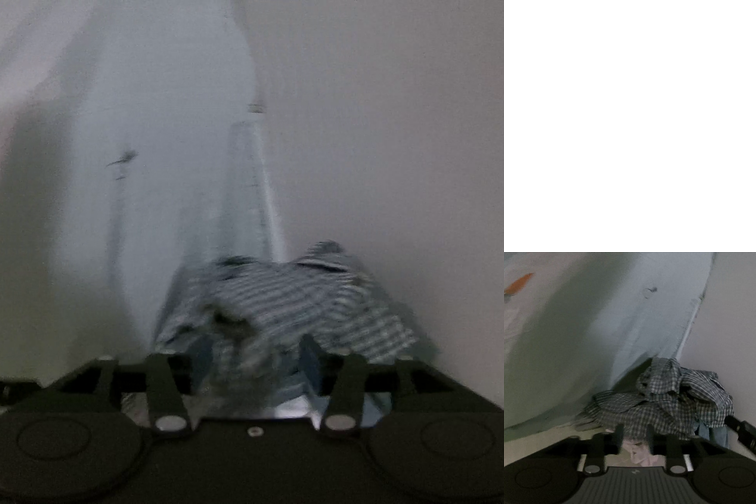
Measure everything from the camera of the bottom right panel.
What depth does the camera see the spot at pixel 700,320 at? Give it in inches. 18.5 in
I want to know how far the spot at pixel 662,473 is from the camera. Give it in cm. 5.3 cm
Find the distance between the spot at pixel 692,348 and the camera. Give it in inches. 20.3 in
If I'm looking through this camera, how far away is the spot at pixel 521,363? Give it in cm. 23.1 cm
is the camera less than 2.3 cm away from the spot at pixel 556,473 nope
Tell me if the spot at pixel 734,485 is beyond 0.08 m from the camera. nope
